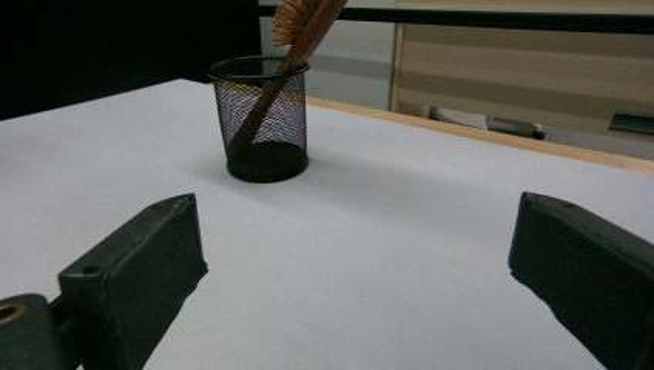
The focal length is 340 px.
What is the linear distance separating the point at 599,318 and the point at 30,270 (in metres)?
0.29

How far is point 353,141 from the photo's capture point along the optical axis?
39.4 centimetres

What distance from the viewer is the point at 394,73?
1.47m

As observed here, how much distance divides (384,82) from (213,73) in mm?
1321

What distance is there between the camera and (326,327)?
0.582 ft

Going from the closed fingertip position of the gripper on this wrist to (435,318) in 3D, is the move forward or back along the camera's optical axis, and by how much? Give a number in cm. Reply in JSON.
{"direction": "forward", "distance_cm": 7.0}

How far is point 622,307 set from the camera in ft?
0.21

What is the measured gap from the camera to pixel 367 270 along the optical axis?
213mm

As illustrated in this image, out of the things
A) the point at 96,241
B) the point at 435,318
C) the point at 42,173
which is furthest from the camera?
the point at 42,173

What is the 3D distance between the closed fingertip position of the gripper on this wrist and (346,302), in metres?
0.10

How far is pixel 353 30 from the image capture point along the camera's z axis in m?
1.46

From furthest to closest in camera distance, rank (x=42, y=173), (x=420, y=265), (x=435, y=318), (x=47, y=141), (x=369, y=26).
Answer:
(x=369, y=26) → (x=47, y=141) → (x=42, y=173) → (x=420, y=265) → (x=435, y=318)

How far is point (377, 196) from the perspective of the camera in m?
0.29

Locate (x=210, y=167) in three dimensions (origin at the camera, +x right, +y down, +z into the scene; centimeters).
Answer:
(-11.5, -1.9, 33.6)

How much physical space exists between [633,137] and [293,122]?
1371mm

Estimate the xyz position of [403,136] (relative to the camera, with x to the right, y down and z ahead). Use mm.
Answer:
(94, -60, 405)

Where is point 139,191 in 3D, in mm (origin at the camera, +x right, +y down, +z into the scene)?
(-165, 5, 296)

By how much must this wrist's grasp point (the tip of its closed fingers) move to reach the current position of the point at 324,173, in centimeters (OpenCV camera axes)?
(-1.0, -2.0, 21.2)

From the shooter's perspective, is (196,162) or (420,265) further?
(196,162)

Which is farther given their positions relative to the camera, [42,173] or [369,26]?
[369,26]

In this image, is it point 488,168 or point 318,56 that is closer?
point 488,168

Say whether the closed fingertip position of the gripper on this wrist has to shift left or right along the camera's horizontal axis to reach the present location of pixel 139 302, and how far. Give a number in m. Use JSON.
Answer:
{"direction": "left", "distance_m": 0.046}

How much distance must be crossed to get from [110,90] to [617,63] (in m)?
1.82

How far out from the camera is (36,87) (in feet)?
3.69

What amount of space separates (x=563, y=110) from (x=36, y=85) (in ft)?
6.06

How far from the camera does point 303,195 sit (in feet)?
0.96

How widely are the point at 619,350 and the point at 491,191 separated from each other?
0.25 meters
